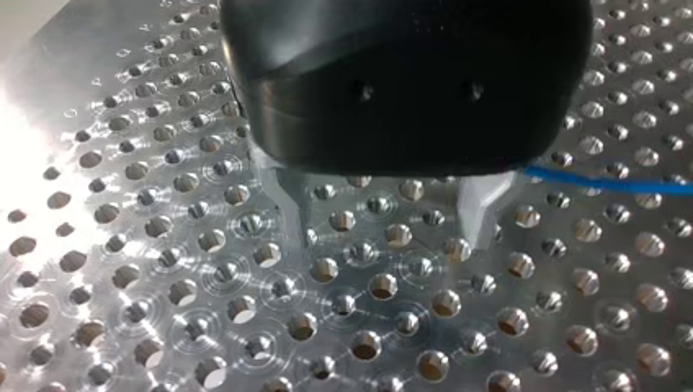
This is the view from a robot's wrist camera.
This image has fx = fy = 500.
range to the spot at (316, 330) (millimeters): 150
the spot at (164, 213) camera depth (millimeters): 176
distant one of the spot at (89, 80), the spot at (257, 182): spot at (89, 80)
the spot at (108, 136) → the spot at (257, 182) length (millimeters): 66
more remote of the spot at (108, 136) and the spot at (267, 273): spot at (108, 136)
estimated depth of the spot at (76, 216) (millimeters): 176
